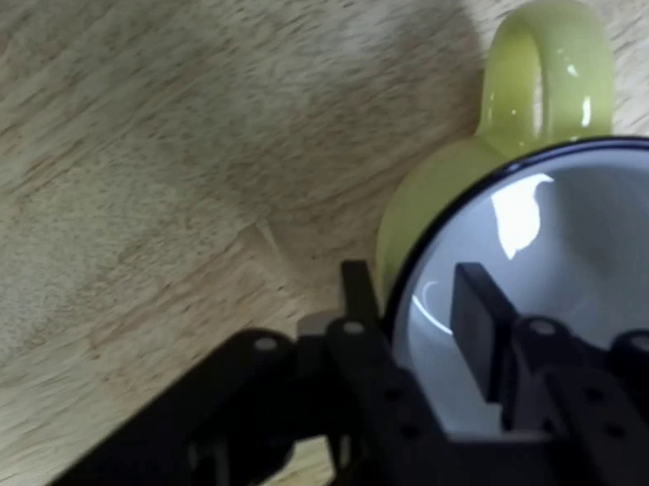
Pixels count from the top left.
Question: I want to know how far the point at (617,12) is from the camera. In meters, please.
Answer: 0.203 meters

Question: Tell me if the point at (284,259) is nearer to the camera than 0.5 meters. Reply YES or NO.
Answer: YES

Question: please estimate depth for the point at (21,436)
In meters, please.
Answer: 0.247 meters

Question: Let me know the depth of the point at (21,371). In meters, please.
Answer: 0.240 meters

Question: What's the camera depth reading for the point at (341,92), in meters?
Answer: 0.211 meters

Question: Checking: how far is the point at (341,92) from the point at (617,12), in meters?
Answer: 0.095 meters

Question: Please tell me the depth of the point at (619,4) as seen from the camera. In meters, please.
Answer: 0.203 meters

